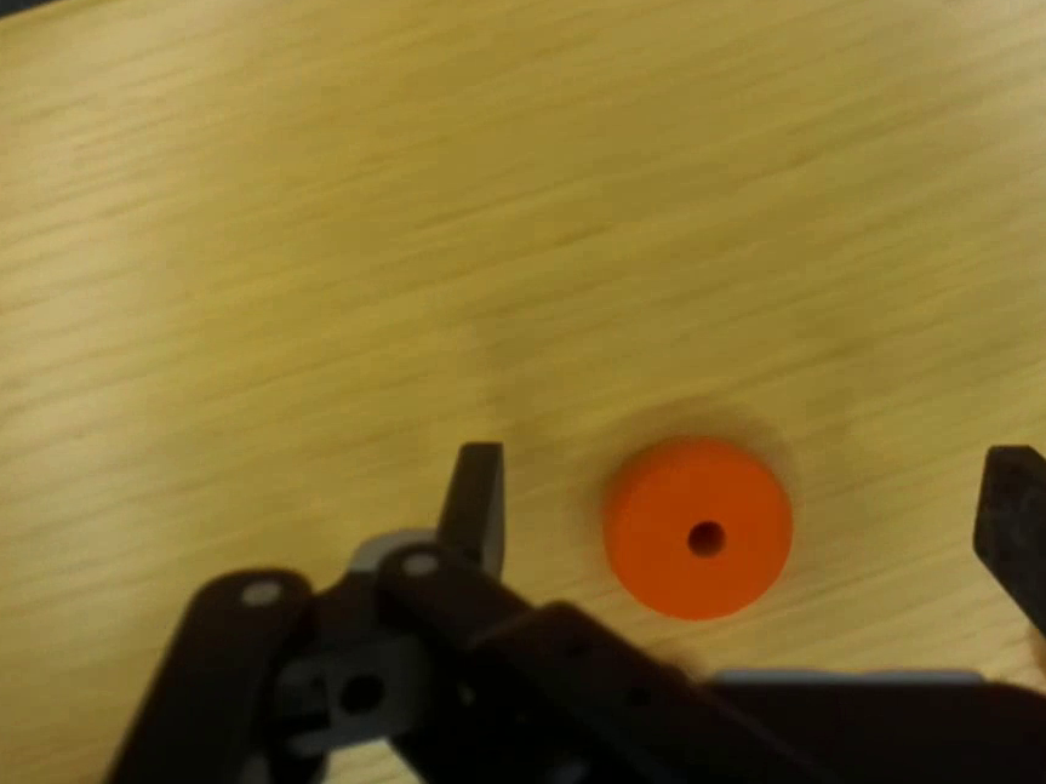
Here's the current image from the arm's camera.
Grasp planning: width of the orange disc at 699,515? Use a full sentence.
Width-wise, the orange disc at 699,515 comes in at 3.7 cm.

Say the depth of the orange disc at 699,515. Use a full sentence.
Judging by eye, the orange disc at 699,515 is 17.3 cm from the camera.

